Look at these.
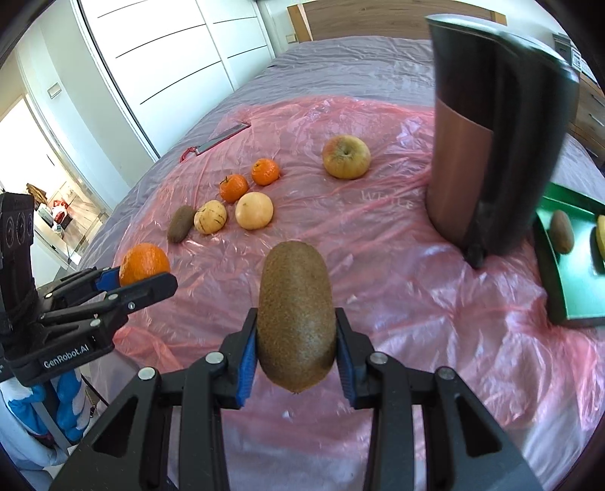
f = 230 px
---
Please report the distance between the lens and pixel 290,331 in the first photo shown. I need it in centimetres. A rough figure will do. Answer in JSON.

{"estimate_cm": 9}

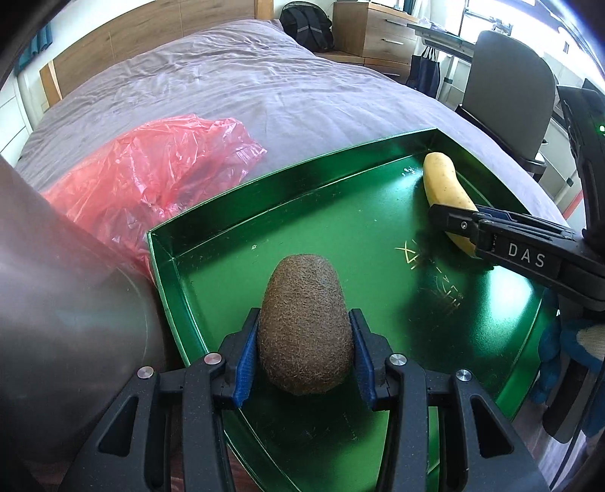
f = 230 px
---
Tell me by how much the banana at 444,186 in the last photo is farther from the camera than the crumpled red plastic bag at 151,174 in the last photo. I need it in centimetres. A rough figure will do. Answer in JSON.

{"estimate_cm": 3}

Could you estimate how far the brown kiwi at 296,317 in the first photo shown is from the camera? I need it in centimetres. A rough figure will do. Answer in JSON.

{"estimate_cm": 9}

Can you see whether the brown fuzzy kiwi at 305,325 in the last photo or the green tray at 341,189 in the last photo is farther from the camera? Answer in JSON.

{"estimate": "green tray"}

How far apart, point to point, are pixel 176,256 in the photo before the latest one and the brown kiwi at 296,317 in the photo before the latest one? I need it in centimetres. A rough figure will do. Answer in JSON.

{"estimate_cm": 29}

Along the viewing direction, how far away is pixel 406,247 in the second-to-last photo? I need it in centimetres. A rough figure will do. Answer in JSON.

{"estimate_cm": 22}

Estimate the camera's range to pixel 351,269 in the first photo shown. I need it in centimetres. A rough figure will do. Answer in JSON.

{"estimate_cm": 22}

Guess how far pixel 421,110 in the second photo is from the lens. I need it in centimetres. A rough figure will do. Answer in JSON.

{"estimate_cm": 29}

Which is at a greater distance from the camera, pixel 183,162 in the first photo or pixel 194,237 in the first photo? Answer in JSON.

{"estimate": "pixel 183,162 in the first photo"}

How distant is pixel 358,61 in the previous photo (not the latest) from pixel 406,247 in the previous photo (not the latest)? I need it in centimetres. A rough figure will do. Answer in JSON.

{"estimate_cm": 106}

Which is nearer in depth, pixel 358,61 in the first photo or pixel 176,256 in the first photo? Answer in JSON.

{"estimate": "pixel 176,256 in the first photo"}

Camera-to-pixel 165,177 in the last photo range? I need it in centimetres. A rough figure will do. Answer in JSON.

{"estimate_cm": 13}

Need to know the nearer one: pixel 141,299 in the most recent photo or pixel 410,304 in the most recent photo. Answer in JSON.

{"estimate": "pixel 141,299 in the most recent photo"}

